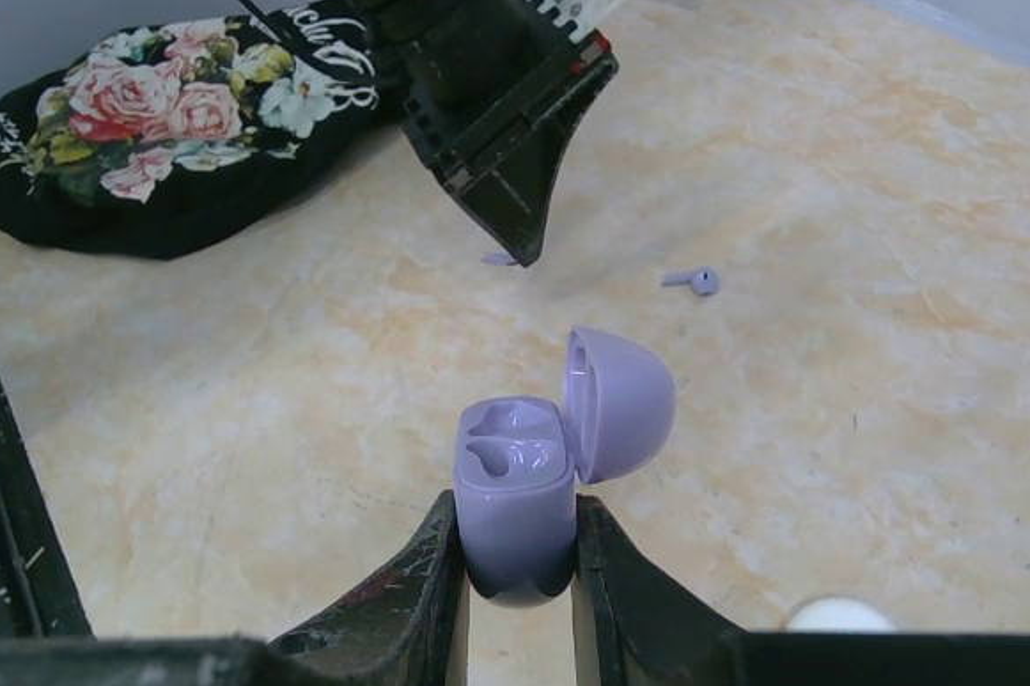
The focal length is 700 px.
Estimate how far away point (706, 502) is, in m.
0.34
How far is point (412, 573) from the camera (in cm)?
9.9
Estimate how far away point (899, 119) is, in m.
0.49
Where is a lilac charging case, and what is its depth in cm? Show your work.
Position in the image: (522, 447)
Edges: (468, 566), (625, 338)
Apparent size = √((625 - 468)² + (566 - 338)²) = 277 px
Real size ≈ 4.7 cm
Distance = focal length · real size / apparent size = 700 · 4.7 / 277 = 11.9 cm
